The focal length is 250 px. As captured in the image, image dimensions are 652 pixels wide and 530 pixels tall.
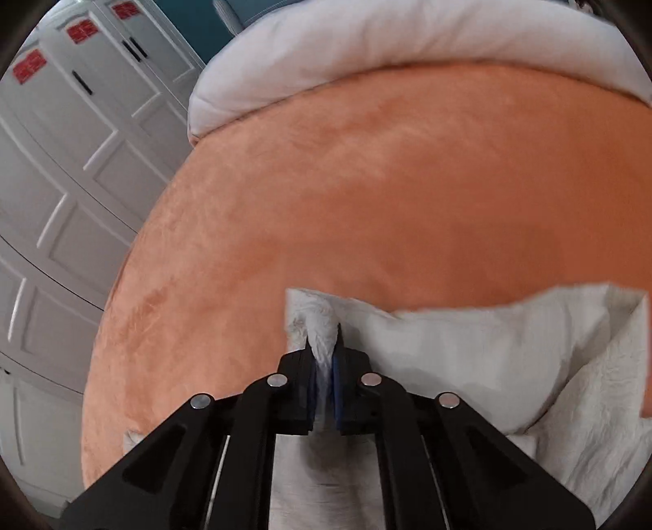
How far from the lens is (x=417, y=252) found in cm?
14.8

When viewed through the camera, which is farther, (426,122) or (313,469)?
(426,122)

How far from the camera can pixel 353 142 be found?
0.243 meters

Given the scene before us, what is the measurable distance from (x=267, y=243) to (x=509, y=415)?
21.1cm

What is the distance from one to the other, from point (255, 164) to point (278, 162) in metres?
0.048

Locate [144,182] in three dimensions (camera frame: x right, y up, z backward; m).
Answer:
(-0.880, 0.405, -0.930)

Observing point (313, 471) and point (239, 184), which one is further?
point (239, 184)

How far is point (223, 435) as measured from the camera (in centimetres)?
6.3

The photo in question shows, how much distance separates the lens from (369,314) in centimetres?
12.7

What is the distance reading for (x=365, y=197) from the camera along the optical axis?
0.192 metres

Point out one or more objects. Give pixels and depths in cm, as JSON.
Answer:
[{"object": "orange cover", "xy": [408, 184], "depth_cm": 17.9}, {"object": "garment", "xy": [469, 347], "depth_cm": 9.4}]

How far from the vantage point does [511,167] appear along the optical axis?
143mm

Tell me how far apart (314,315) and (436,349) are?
6.0 cm

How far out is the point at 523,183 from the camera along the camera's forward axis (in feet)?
0.435

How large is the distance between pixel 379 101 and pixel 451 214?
223 mm

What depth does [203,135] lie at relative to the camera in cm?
60.0

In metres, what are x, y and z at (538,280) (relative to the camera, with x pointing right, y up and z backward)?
(0.119, -0.008, -0.102)

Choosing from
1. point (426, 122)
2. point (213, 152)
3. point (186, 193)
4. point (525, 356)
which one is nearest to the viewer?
point (525, 356)
